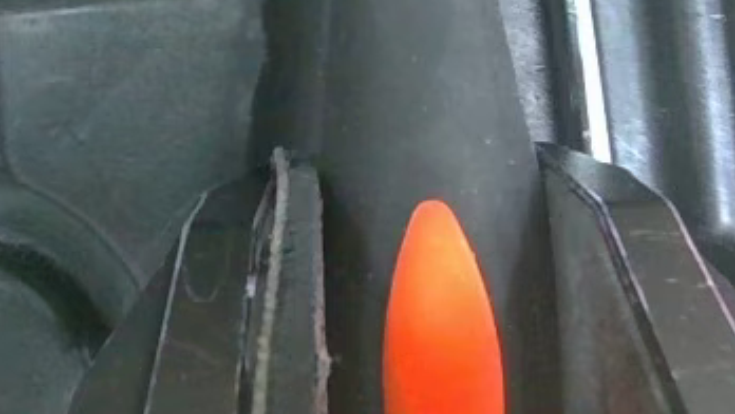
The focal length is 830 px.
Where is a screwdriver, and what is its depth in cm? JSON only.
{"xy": [431, 182], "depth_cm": 8.0}
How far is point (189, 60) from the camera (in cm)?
10.6
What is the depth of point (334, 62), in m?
0.088
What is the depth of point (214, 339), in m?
0.065
